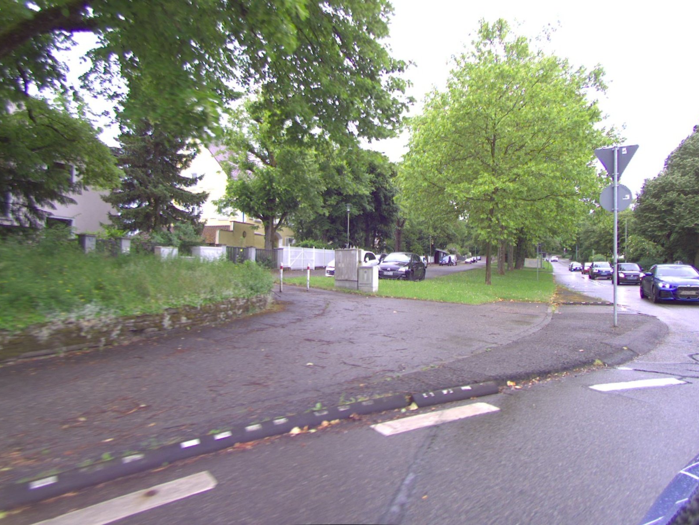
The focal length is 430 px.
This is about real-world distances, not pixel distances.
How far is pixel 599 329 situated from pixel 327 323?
548cm

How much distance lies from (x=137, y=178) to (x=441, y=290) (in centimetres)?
1560

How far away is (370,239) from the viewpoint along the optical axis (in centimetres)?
6437

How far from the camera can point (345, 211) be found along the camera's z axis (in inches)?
1520

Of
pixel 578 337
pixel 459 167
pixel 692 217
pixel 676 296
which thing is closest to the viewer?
pixel 578 337

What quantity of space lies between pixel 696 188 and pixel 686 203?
219 cm

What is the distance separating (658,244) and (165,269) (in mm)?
72899

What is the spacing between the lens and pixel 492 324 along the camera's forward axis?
9417mm

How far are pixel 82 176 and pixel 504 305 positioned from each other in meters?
14.4

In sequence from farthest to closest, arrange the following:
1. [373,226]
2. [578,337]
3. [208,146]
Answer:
[373,226]
[578,337]
[208,146]

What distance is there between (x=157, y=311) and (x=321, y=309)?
4.52 metres

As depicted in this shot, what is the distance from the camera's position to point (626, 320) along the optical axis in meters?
10.0

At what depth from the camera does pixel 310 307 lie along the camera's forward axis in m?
10.7

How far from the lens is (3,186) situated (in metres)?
12.8

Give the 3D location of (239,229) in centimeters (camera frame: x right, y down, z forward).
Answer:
(-853, -244, 3339)

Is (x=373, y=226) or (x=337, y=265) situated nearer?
(x=337, y=265)

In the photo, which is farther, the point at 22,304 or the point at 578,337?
the point at 578,337

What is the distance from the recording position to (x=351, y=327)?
839 centimetres

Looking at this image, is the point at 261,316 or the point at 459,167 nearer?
the point at 261,316

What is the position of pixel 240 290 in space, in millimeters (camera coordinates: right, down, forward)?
(-2245, 556, 8971)

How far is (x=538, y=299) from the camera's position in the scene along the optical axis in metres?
16.7

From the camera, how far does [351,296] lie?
45.7ft

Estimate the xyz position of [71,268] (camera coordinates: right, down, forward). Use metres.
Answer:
(-4.53, 0.10, 7.02)
